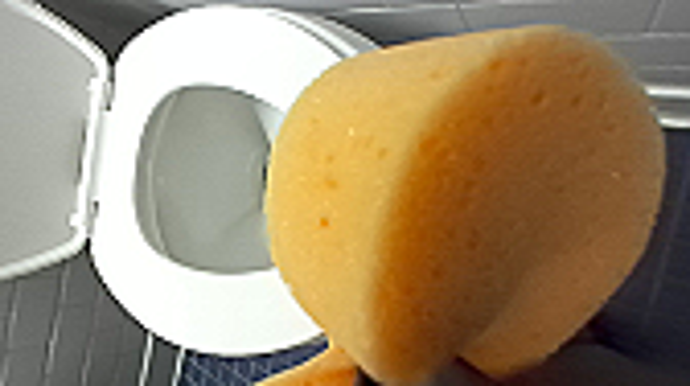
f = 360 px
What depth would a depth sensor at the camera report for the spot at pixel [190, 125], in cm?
around 55.8 centimeters

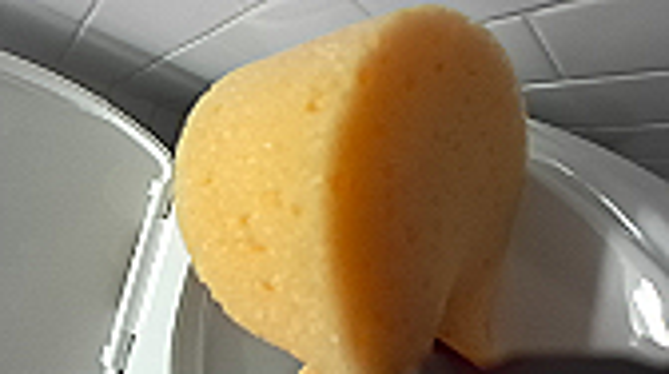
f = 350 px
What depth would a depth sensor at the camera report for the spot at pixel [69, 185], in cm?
around 38.2 centimeters

